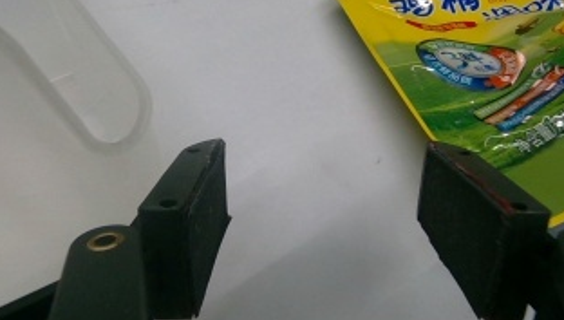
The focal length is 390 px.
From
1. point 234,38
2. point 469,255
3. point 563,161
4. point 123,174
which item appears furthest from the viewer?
point 234,38

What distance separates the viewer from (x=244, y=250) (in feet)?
0.420

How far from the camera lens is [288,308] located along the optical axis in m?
0.116

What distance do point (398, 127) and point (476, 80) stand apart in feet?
0.110

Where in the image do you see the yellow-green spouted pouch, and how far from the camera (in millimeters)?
(526, 67), 146 millimeters

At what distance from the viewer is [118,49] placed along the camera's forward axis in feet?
0.650

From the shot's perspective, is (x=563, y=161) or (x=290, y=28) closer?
(x=563, y=161)

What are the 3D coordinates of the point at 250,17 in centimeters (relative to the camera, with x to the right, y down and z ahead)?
(-1.7, -7.7, 21.0)

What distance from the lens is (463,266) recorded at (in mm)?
80

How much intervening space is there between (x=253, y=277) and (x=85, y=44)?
15.6 centimetres

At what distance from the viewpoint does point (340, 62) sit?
0.183 m

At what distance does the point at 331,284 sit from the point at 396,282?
20 mm

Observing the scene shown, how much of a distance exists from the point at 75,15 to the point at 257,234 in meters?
0.177

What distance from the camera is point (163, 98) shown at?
17.4 centimetres

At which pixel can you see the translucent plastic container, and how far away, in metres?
(2,47), 0.204 metres

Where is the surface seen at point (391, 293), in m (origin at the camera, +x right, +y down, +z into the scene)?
(0.032, 0.040, 0.117)

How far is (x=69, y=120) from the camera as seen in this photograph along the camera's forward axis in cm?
16.9

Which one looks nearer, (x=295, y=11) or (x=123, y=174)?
(x=123, y=174)

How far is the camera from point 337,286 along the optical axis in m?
0.119
